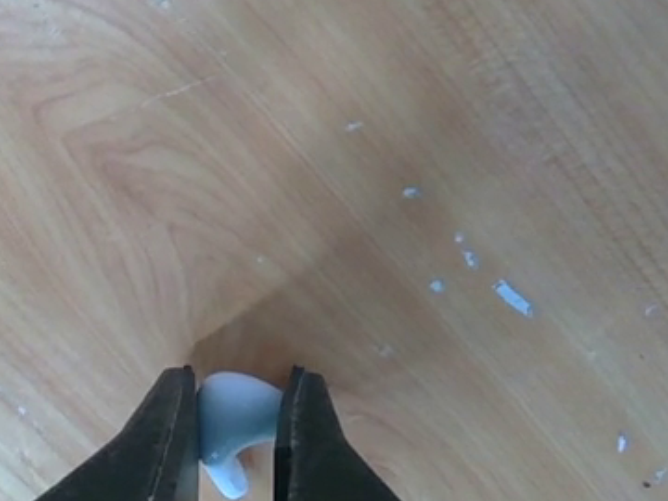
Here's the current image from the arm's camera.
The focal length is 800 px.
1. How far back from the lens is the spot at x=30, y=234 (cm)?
Maybe 14.1 cm.
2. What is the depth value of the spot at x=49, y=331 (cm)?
The camera is 15.0 cm from the spot at x=49, y=331.
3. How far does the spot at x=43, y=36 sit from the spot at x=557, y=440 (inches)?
It's about 4.6 in.
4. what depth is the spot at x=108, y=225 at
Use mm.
Its depth is about 140 mm.
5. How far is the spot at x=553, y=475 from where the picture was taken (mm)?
Around 158 mm.
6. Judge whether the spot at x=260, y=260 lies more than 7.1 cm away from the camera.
Yes
